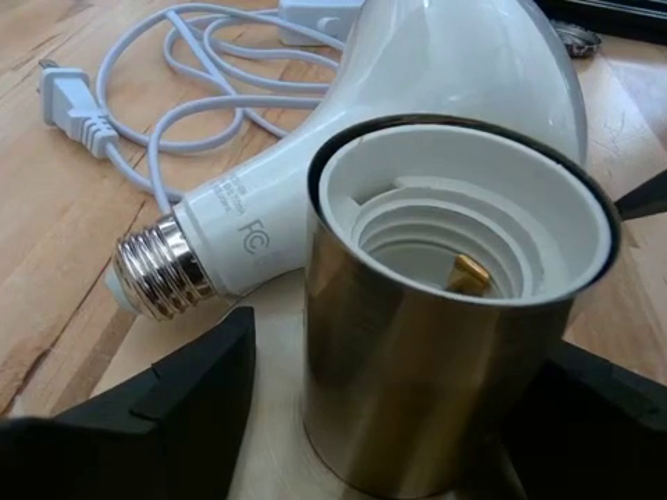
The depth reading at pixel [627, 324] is sixteen centimetres.
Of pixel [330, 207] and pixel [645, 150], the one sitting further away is pixel [645, 150].
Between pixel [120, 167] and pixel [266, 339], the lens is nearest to pixel [266, 339].
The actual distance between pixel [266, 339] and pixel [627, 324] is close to thirteen centimetres.
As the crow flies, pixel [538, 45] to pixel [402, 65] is four centimetres.
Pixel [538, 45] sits twelve centimetres from the camera.
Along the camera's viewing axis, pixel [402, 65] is twelve centimetres out.
